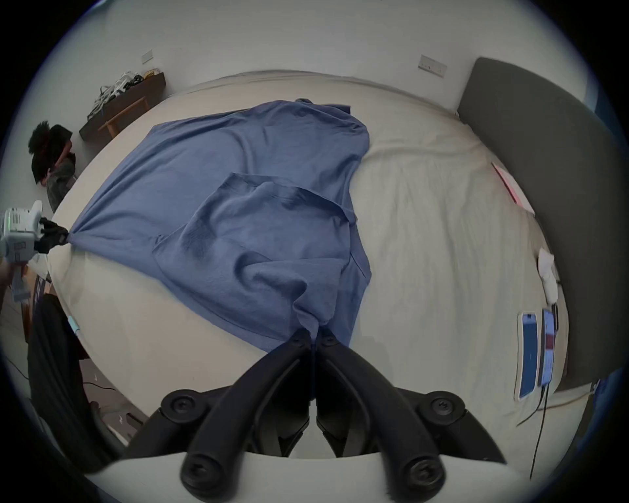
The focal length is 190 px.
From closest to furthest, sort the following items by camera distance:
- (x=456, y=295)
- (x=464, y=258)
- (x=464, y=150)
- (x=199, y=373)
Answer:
(x=199, y=373) < (x=456, y=295) < (x=464, y=258) < (x=464, y=150)

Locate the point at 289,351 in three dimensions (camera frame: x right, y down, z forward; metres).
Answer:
(-0.012, 0.048, 0.081)

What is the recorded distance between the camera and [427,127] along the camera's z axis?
0.450m

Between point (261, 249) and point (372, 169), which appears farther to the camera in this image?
point (372, 169)

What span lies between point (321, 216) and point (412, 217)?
0.444 feet

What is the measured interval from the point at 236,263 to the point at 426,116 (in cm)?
84.0

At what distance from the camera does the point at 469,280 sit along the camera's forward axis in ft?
0.652

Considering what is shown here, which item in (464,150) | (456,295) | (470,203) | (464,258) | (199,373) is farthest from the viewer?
(464,150)

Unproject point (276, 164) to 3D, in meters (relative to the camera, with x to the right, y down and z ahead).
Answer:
(-0.060, -0.138, 0.271)

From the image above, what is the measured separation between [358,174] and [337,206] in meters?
0.098

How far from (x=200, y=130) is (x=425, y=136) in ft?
1.941

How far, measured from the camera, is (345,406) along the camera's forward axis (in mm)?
58

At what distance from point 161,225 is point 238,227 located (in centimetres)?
13.4

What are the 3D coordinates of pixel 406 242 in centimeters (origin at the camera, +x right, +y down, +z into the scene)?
(11.8, -1.3, 22.1)

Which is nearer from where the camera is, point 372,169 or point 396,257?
point 396,257

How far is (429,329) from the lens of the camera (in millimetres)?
171

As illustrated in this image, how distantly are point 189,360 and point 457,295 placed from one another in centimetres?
32.1

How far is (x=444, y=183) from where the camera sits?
29.4 cm

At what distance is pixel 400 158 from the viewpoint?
316 millimetres

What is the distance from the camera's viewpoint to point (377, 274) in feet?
0.652

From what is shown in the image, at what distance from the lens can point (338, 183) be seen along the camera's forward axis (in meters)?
0.257

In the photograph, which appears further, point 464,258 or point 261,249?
point 464,258

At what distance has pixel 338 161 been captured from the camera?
0.277 metres
